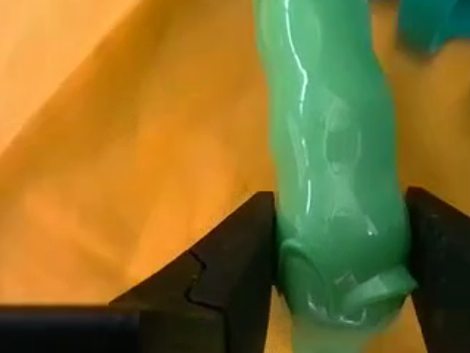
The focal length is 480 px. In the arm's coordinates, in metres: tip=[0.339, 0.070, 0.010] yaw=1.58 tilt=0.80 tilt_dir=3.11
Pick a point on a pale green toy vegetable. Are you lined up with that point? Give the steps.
Pale green toy vegetable: pixel (332, 172)
Where the gripper would land, going straight down: (328, 215)
Gap right in the image ~ -0.001 m
Gap up in the image ~ 0.003 m
Image right, in the arm's axes = (cos(yaw), sin(yaw)) = (cos(1.58), sin(1.58)) = (-0.009, 1.000)
Image up, in the arm's axes = (-sin(yaw), cos(yaw)) = (-1.000, -0.009)
Move = gap right * image right + gap up * image up = -0.001 * (-0.009, 1.000) + 0.003 * (-1.000, -0.009) = (-0.003, -0.001) m
Target = tip + move = (0.339, 0.070) + (-0.003, -0.001) = (0.336, 0.069) m
Distance to move = sqrt((-0.003)**2 + (-0.001)**2) = 0.003 m
Lined up (within 0.02 m)? 0.003 < 0.02, so yes
